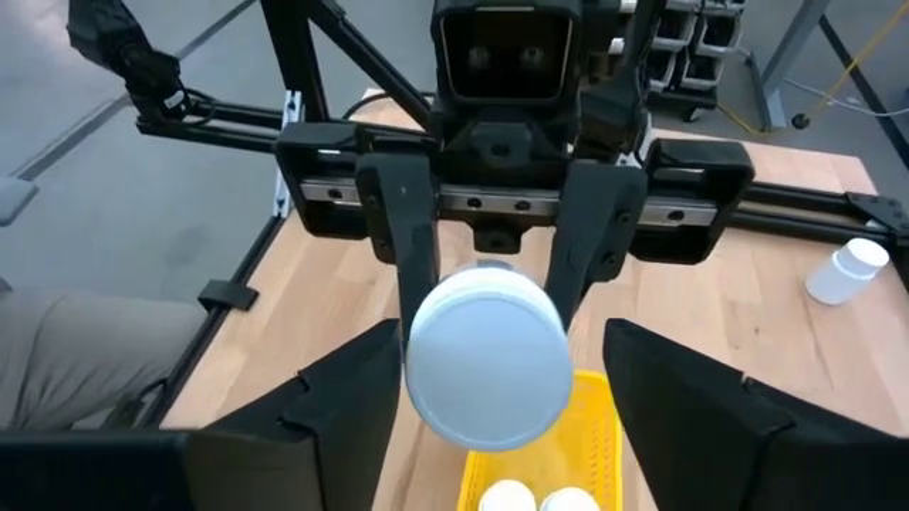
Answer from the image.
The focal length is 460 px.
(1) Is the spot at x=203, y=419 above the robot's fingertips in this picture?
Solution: no
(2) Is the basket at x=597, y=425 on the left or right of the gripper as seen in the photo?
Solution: right
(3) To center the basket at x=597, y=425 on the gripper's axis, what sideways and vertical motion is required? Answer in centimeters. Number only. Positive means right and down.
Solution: (11.4, 22.5)
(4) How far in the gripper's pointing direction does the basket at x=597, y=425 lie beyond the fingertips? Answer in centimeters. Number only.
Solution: 23.2
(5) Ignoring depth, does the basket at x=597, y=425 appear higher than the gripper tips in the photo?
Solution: no
